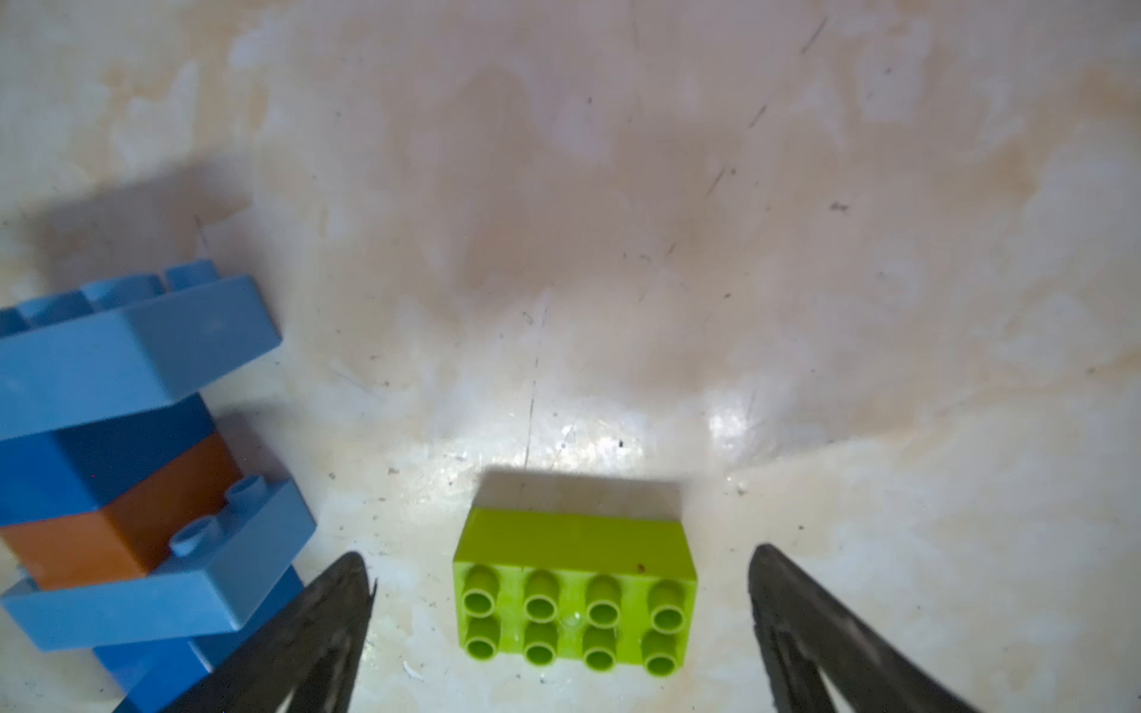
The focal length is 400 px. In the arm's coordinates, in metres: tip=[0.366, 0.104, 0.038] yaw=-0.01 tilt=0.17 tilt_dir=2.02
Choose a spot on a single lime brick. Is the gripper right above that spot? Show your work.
Single lime brick: pixel (574, 593)
Spot straight below the gripper: (567, 494)
Offset right in the image ~ 0.003 m
Offset up in the image ~ -0.015 m
Image right, in the arm's axes = (cos(yaw), sin(yaw)) = (cos(-0.01), sin(-0.01)) = (1.000, -0.010)
Image up, in the arm's axes = (-sin(yaw), cos(yaw)) = (0.010, 1.000)
Move = offset right * image right + offset up * image up = 0.003 * (1.000, -0.010) + (-0.015) * (0.010, 1.000) = (0.003, -0.015) m
Target = tip + move = (0.366, 0.104) + (0.003, -0.015) = (0.369, 0.089) m
Length of the move = sqrt(0.003**2 + (-0.015)**2) = 0.015 m
Lined up (within 0.02 m)? 0.015 < 0.02, so yes
